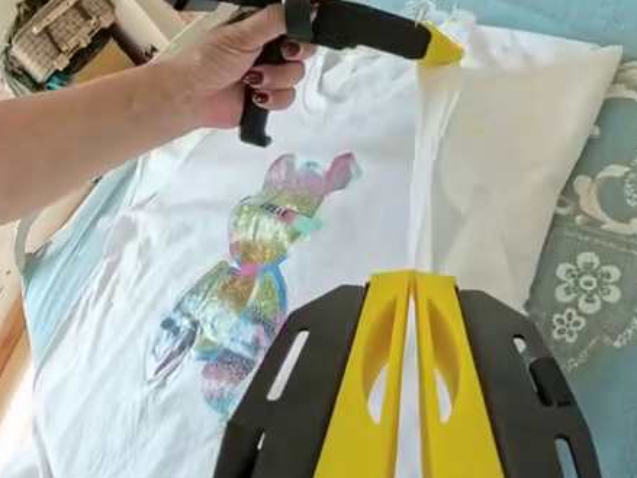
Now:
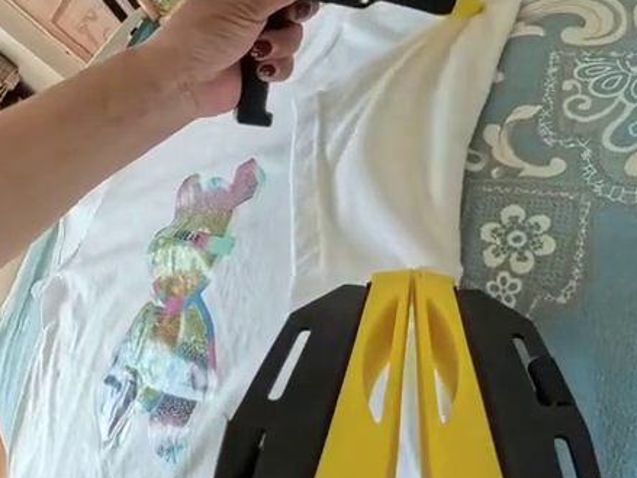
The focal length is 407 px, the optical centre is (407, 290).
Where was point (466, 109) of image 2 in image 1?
[559, 156]
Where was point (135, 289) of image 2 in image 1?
[210, 246]
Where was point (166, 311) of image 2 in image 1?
[240, 273]
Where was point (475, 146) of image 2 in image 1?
[565, 192]
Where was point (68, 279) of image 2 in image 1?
[140, 221]
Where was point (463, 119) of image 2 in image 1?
[556, 165]
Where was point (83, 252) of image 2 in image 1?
[159, 199]
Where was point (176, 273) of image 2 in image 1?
[256, 241]
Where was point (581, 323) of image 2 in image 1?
[629, 367]
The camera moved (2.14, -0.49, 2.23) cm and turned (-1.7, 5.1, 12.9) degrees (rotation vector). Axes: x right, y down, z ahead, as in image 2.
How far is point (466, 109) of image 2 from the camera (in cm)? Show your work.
Same point in image 1: (559, 156)
Lens distortion: too large to triangulate
Depth ≈ 22.7 cm
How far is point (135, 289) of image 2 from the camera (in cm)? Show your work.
Same point in image 1: (210, 246)
Lens distortion: too large to triangulate
Depth ≈ 32.4 cm
